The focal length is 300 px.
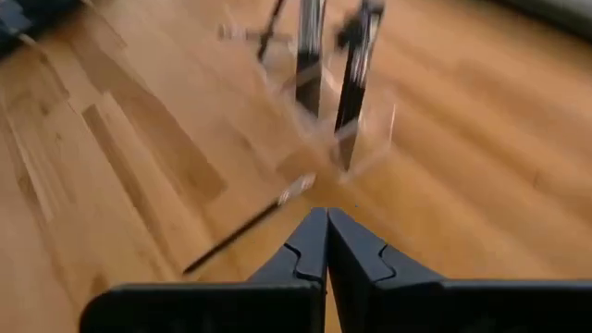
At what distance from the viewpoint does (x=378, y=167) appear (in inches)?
10.44

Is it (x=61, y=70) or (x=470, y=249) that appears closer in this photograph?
(x=470, y=249)

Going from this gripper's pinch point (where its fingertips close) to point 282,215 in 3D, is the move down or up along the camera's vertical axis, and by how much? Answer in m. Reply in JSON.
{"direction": "down", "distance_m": 0.023}

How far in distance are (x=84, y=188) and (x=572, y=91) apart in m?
0.48

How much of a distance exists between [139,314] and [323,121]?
10.63 inches

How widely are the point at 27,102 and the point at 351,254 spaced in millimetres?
525

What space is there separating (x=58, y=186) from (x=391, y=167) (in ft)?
1.19

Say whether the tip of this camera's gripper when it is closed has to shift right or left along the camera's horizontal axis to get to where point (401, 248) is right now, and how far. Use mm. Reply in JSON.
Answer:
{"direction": "right", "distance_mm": 68}

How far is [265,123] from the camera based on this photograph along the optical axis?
0.31 m

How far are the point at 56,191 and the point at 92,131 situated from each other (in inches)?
3.08

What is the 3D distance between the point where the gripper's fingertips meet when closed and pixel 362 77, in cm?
13.8

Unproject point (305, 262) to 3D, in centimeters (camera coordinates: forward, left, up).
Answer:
(6.6, -0.1, -2.1)

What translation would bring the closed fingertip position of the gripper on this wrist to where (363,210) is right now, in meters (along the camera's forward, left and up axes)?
(0.144, -0.042, -0.017)

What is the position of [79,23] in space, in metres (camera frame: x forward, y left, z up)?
(0.455, 0.340, 0.220)

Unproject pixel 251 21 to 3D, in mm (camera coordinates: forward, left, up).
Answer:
(374, 63, 182)

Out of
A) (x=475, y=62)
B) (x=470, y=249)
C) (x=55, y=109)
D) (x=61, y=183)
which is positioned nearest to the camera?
(x=470, y=249)

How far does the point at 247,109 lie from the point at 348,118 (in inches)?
5.20

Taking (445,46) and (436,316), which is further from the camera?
(445,46)

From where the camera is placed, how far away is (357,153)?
0.28 meters

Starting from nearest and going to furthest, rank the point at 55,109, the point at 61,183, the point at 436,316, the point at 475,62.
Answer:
the point at 436,316
the point at 475,62
the point at 61,183
the point at 55,109

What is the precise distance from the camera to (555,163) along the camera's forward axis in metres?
0.23

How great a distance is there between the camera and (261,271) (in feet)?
0.20

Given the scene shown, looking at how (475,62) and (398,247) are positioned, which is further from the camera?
(475,62)

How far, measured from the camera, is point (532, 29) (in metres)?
0.28

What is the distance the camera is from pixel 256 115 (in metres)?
0.32

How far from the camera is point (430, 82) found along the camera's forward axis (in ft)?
0.94

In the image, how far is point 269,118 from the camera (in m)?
0.31
